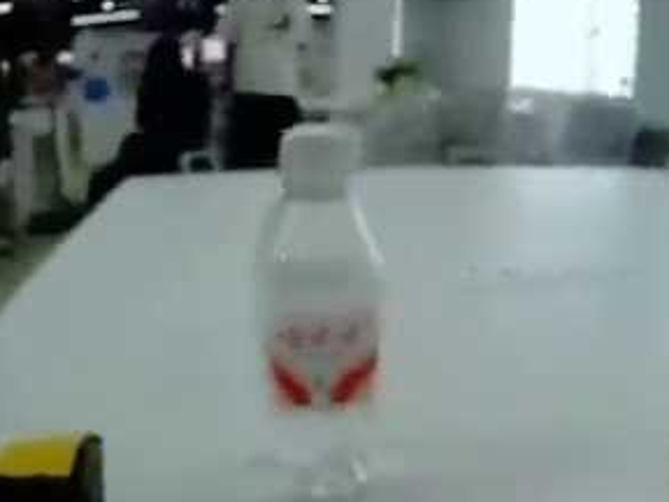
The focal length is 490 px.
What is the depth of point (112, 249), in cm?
53.1
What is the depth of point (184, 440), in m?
0.250
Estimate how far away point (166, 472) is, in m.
0.222
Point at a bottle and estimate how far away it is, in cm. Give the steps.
Location: (317, 254)
Endpoints: (261, 310), (379, 310)
Size in the image = 379 - 261 = 118 px
Actual size ≈ 4.8 cm
Distance = focal length × actual size / size in the image = 490 × 4.8 / 118 = 19.9 cm
